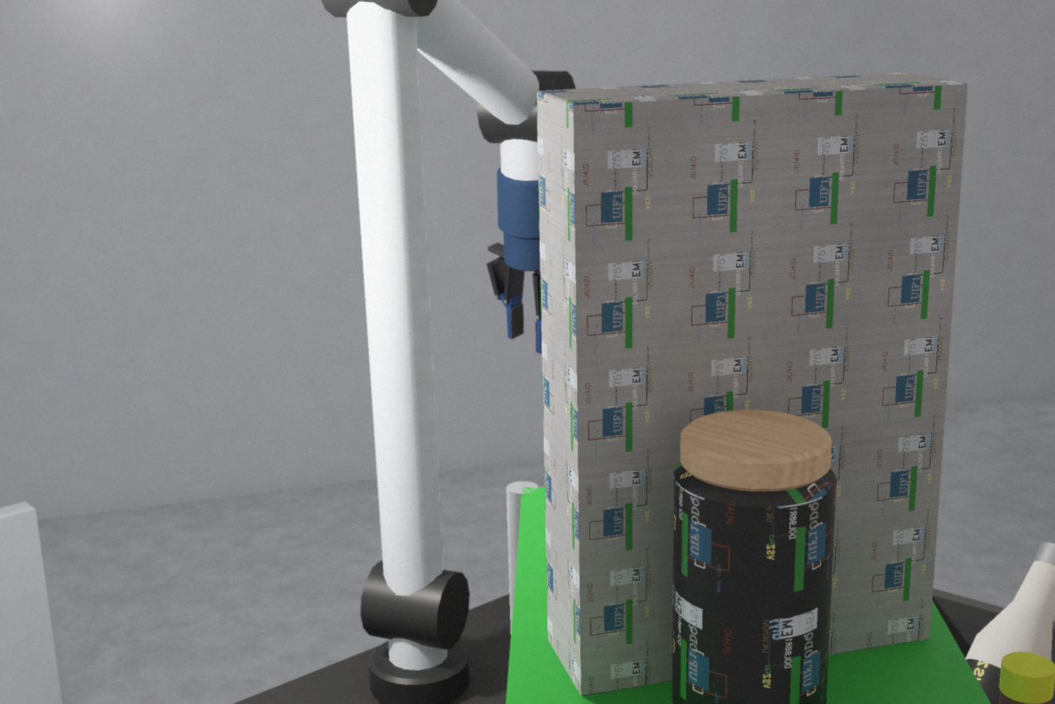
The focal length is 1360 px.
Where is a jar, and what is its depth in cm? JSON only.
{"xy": [752, 560], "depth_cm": 57.6}
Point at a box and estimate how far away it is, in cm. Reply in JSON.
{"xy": [742, 310], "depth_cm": 62.9}
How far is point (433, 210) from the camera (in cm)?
353.5
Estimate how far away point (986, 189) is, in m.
3.968
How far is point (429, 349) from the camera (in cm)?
125.2
